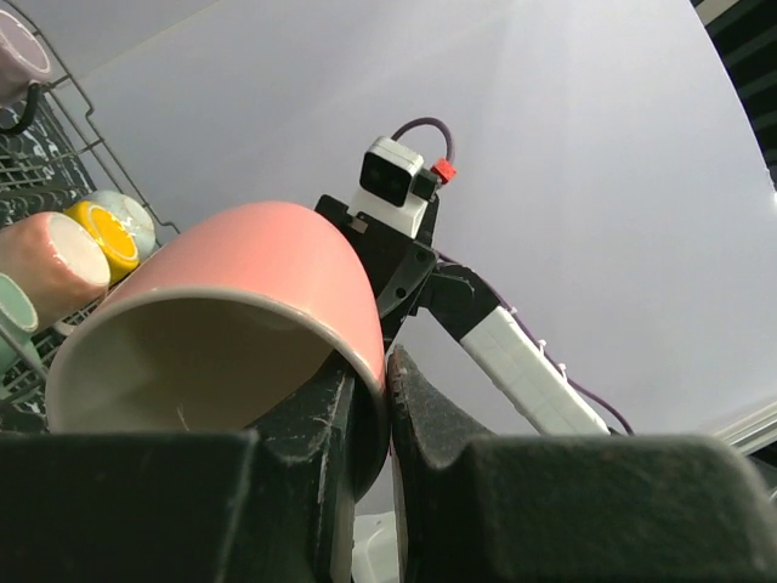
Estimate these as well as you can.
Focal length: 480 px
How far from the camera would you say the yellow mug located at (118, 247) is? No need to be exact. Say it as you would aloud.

forty-eight centimetres

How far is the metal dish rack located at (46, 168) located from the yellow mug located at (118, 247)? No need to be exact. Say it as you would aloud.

twenty-six centimetres

